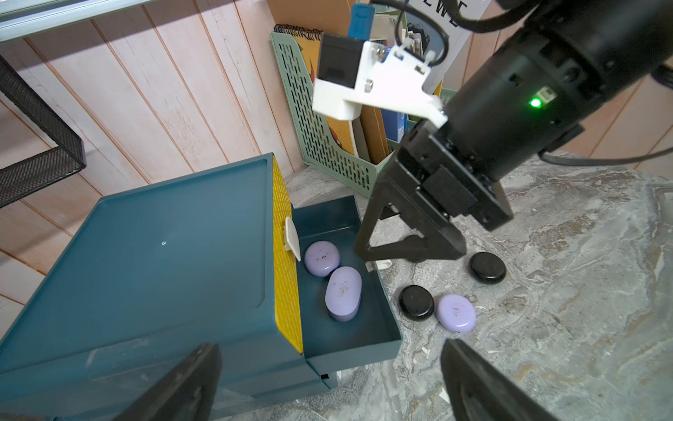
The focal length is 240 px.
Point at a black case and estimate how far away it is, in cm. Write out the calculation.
Location: (416, 302)
Opposite edges: (402, 311), (430, 294)
Apparent size = sqrt((430 - 402)^2 + (311 - 294)^2) = 33 px
Physical size: about 4.7 cm
Distance = focal length * physical size / apparent size = 240 * 4.7 / 33 = 34.2 cm
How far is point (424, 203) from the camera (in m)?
0.12
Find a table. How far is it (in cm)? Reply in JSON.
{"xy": [583, 255], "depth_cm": 35.3}
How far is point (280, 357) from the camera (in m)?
0.18
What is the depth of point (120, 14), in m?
0.33
